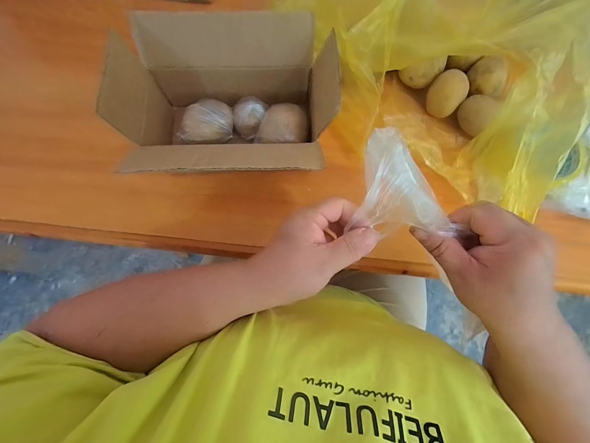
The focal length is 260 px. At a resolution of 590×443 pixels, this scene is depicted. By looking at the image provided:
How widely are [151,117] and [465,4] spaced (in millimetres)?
376

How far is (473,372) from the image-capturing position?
216 mm

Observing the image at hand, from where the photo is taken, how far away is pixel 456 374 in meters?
0.208

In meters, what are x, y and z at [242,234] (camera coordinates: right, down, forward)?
(-0.070, 0.018, 0.340)

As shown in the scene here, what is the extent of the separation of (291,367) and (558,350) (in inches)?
7.65

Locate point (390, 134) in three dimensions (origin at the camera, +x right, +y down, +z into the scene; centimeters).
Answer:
(7.8, -7.1, 20.8)

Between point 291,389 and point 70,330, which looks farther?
point 70,330

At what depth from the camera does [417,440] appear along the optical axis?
0.165 meters

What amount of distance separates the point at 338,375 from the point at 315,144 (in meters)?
0.222

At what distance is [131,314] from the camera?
206 mm

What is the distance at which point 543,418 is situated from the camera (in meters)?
0.197

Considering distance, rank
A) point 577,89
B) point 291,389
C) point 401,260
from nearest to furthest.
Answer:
point 291,389 < point 577,89 < point 401,260

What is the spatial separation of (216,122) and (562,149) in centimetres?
35.9

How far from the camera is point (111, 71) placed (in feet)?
0.828

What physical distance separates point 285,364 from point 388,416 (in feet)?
0.251

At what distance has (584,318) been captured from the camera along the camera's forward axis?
1.023 m

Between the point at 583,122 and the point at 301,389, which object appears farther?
the point at 583,122

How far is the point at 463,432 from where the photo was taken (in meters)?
0.170

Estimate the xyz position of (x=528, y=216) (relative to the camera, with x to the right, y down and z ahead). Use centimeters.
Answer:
(23.2, -0.5, 25.4)

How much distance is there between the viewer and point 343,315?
0.255 meters

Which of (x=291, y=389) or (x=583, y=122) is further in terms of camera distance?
(x=583, y=122)

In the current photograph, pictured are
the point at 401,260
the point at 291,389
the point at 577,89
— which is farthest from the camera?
the point at 401,260

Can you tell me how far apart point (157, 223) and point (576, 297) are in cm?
155.2
